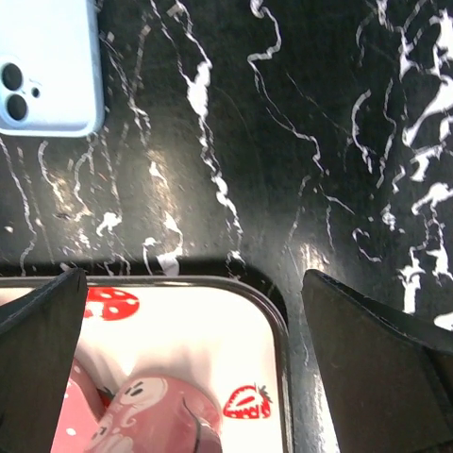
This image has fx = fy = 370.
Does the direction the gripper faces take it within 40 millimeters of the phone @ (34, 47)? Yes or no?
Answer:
No.
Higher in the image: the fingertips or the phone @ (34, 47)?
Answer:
The phone @ (34, 47).
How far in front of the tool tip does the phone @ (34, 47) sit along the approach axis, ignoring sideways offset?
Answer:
About 139 millimeters.
